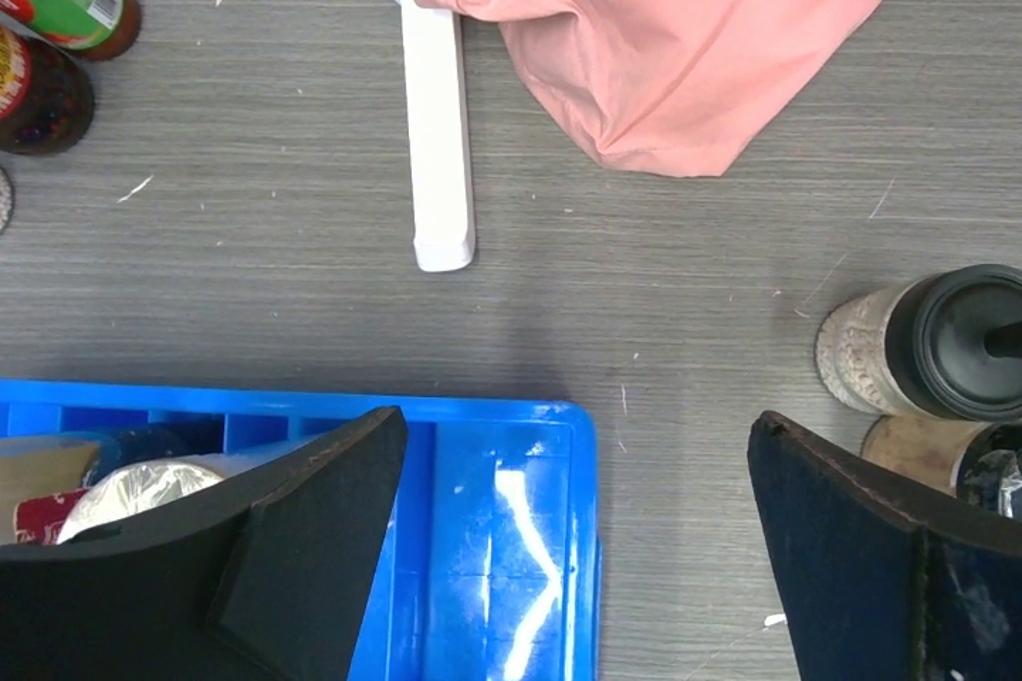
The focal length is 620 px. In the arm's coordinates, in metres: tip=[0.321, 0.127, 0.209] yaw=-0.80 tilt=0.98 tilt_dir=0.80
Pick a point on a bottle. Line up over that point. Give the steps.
Bottle: pixel (40, 88)
Spot straight below the gripper: (584, 418)
Gap right in the image ~ -0.295 m
Gap up in the image ~ 0.175 m
Image right, in the arm's axes = (cos(yaw), sin(yaw)) = (cos(-0.80), sin(-0.80)) = (0.697, -0.717)
Image up, in the arm's axes = (-sin(yaw), cos(yaw)) = (0.717, 0.697)
Move = gap right * image right + gap up * image up = -0.295 * (0.697, -0.717) + 0.175 * (0.717, 0.697) = (-0.080, 0.333) m
Target = tip + move = (0.321, 0.127) + (-0.080, 0.333) = (0.241, 0.460) m
Distance to move = sqrt((-0.080)**2 + 0.333**2) = 0.342 m
Already lined up (within 0.02 m)? 0.342 >= 0.02, so no
